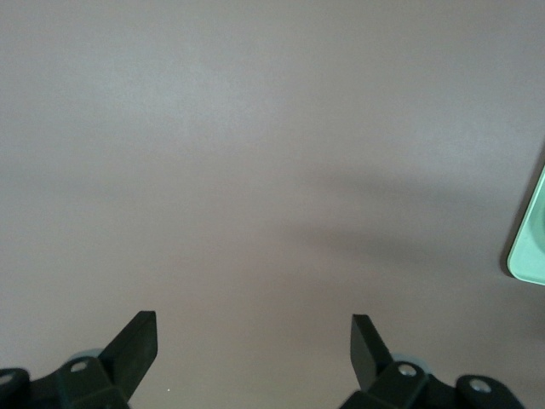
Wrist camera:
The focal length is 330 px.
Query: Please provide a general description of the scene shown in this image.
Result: The image shows a mostly bare, smooth greyish surface with soft shadows and reflections across it. Two black gripper fingers with visible screws extend into the view from the bottom edge. Part of a pale green object with a rounded corner is visible at the right edge.
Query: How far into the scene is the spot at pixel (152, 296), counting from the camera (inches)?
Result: 23.1 inches.
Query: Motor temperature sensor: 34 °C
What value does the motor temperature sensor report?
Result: The motor temperature sensor reports 34 °C.
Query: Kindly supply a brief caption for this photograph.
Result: Robot gripper over a nearly empty surface
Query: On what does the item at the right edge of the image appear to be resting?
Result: On the smooth greyish surface.
